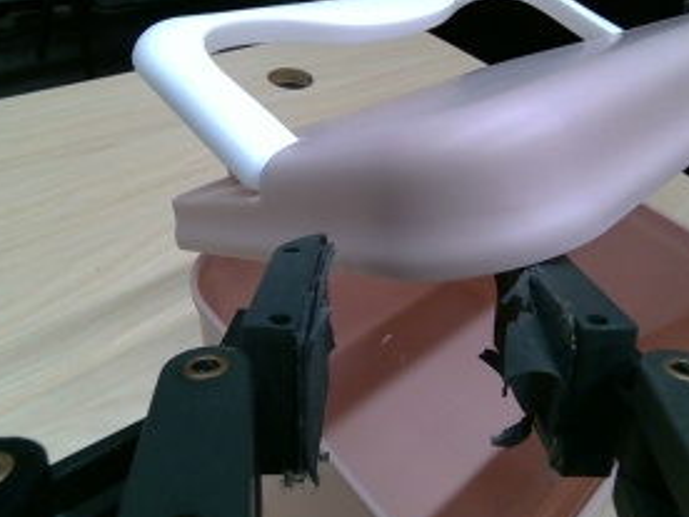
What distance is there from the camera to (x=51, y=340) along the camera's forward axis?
32.5cm

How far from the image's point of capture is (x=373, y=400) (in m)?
0.317

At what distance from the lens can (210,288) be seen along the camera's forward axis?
0.219 metres

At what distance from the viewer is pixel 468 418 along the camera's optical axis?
31.6 centimetres

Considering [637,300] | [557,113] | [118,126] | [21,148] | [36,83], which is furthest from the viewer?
[36,83]

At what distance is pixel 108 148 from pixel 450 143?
0.439m

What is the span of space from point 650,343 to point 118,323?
0.312 meters

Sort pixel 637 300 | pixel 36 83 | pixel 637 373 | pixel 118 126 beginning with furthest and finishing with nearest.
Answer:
1. pixel 36 83
2. pixel 118 126
3. pixel 637 300
4. pixel 637 373

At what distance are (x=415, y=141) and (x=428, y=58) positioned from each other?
626 mm

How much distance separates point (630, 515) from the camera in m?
0.070

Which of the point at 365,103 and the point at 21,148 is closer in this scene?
the point at 21,148

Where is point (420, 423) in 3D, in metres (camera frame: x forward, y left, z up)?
(0.310, -0.044, -0.095)

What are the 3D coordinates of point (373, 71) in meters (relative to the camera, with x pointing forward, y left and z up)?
(0.624, -0.034, 0.217)

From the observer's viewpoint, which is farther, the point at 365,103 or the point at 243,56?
the point at 243,56

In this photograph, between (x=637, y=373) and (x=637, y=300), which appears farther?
(x=637, y=300)

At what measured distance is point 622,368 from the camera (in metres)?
0.074

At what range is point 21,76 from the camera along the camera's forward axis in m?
1.681

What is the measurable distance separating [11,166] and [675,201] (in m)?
0.582

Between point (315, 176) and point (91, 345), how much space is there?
259 millimetres

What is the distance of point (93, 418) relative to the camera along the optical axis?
0.963 ft

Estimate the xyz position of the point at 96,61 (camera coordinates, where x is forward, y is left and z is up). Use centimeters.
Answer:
(176.8, 79.6, 63.5)

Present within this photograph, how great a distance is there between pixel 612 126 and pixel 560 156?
32 millimetres

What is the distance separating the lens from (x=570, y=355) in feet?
0.244
